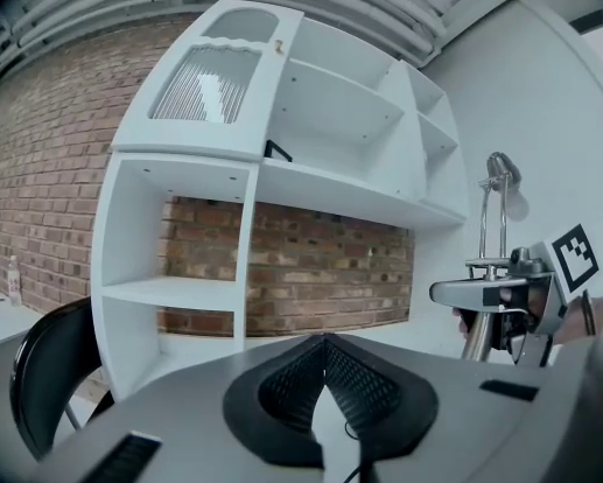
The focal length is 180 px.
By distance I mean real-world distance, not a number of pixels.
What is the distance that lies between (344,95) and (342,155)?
225 mm

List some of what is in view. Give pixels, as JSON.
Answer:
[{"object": "lamp", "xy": [491, 258]}]

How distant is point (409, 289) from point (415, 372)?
0.89 metres

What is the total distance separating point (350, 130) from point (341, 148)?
78 mm

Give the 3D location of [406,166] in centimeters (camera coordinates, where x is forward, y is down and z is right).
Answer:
(44.1, -22.4, 30.3)

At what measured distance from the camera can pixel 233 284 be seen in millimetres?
460

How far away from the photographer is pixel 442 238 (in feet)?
1.87

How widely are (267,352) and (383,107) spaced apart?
2.141 ft

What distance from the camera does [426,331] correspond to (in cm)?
58.3

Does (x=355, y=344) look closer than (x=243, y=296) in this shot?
Yes

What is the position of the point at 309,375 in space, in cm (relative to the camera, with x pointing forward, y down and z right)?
(8.5, 7.5, 0.3)

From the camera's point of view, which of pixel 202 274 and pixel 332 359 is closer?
pixel 332 359

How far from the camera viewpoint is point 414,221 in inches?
22.54

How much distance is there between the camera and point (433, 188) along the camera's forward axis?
23.63 inches

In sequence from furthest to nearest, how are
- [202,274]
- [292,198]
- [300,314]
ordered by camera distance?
[300,314] → [202,274] → [292,198]

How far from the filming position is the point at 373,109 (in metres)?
0.45

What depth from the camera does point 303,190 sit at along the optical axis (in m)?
0.42

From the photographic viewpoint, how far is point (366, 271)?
2.294 feet
